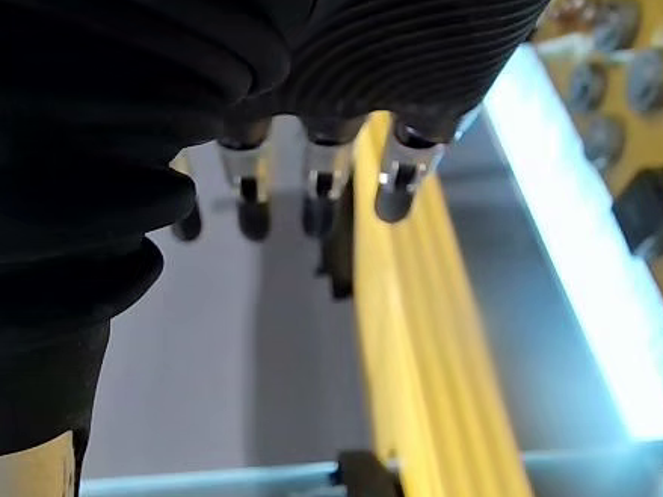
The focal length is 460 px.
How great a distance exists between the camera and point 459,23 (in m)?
0.081

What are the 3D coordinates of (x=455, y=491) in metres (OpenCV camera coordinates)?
(0.075, 0.148, 0.275)

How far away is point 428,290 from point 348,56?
287 mm

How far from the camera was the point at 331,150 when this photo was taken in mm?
149

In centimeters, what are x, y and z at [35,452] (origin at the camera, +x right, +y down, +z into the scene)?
(-4.3, 3.0, 5.8)

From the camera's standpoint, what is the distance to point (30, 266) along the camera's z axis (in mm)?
49

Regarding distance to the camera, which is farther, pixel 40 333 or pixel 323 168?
pixel 323 168

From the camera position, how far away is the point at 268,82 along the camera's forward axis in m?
0.070

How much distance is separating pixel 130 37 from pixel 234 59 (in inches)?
0.63

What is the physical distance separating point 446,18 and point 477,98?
2.8 cm

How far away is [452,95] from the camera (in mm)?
99

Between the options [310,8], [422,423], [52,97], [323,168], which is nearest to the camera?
[52,97]

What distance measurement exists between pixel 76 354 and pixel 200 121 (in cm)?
3.7

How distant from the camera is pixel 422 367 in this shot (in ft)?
1.039

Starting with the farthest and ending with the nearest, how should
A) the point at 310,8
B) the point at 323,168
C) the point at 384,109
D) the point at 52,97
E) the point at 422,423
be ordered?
the point at 422,423
the point at 323,168
the point at 384,109
the point at 310,8
the point at 52,97

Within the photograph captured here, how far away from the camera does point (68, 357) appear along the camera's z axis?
0.056m

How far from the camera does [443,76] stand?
0.303ft

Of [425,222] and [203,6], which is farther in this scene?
[425,222]

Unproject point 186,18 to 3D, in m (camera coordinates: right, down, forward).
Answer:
(-0.016, -0.026, 0.052)

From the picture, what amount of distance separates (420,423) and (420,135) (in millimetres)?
225

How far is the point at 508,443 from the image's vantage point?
1.004ft

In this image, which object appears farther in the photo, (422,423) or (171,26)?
(422,423)

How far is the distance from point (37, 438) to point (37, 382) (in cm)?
1.1
